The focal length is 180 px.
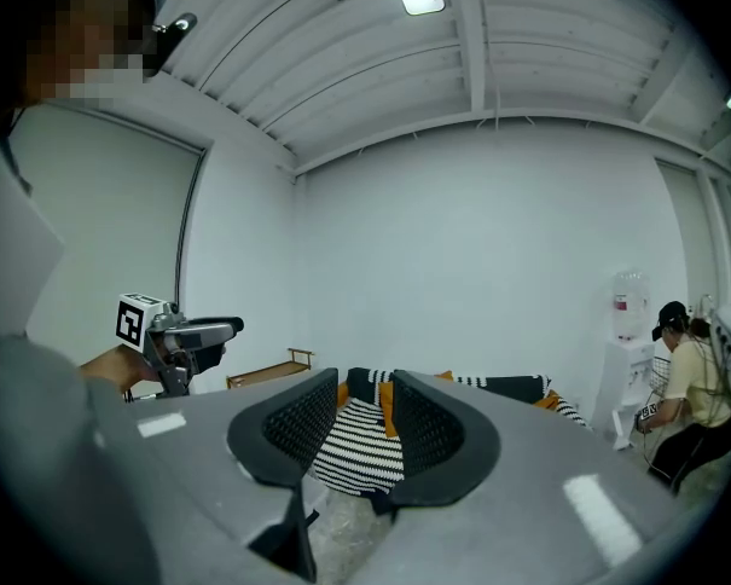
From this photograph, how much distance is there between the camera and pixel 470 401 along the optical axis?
6.7 cm

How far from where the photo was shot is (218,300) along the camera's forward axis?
116.3 cm

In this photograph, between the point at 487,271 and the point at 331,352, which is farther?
the point at 331,352

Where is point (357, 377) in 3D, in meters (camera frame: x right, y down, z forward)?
(-0.072, 0.729, 1.490)

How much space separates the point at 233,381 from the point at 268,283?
2.902 feet

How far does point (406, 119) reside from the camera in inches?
47.17

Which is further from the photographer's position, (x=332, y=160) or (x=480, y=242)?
(x=332, y=160)

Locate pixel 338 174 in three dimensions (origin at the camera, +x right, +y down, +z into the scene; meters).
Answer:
(-0.282, -1.246, 1.721)

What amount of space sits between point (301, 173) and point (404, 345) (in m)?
2.115

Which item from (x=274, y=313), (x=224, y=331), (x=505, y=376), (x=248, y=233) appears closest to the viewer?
(x=224, y=331)

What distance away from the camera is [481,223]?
1.183 m

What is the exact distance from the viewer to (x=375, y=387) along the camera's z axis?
1.402m

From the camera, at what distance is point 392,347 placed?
1.448m

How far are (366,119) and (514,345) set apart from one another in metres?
2.242

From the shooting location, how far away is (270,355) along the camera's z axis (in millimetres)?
1543

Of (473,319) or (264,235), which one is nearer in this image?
(473,319)

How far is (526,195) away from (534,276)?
62.8 cm

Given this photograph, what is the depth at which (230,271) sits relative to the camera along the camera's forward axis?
125.6 cm

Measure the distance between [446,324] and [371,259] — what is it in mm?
800

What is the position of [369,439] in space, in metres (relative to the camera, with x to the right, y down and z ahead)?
(0.023, 0.918, 0.976)

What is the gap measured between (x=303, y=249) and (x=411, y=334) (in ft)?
4.466

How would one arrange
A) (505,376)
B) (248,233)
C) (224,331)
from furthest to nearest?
(248,233), (505,376), (224,331)

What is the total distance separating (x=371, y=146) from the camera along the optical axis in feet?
5.145
